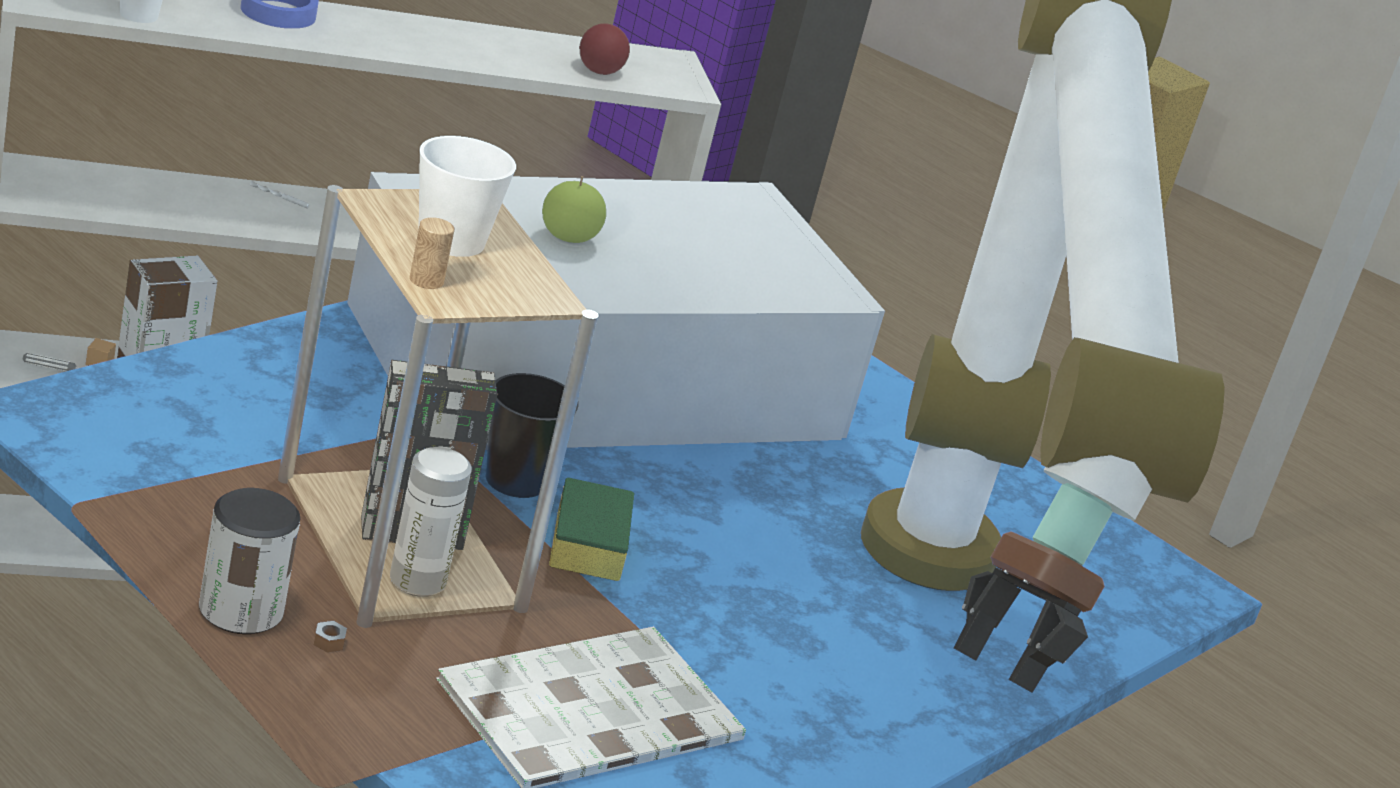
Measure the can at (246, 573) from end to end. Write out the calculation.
Real span ≈ 12.7 cm
Edges: (237, 633), (261, 489)
Span in pixels = √((261 − 237)² + (633 − 489)²) = 146 px
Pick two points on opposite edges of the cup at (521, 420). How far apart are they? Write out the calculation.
Real span ≈ 12.3 cm
Edges: (504, 493), (532, 374)
Span in pixels = √((532 − 504)² + (493 − 374)²) = 122 px
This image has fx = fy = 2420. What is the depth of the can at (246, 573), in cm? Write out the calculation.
Depth = focal length × real span / span in pixels = 2420 × 12.7 / 146 = 210.5 cm
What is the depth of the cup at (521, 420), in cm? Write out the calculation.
Depth = focal length × real span / span in pixels = 2420 × 12.3 / 122 = 244.0 cm
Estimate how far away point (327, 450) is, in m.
2.40
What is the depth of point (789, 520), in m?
2.49
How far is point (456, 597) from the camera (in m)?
2.23
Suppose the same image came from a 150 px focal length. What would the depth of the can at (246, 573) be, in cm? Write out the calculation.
Depth = focal length × real span / span in pixels = 150 × 12.7 / 146 = 13.0 cm
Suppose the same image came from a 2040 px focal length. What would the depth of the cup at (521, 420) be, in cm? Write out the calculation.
Depth = focal length × real span / span in pixels = 2040 × 12.3 / 122 = 205.7 cm
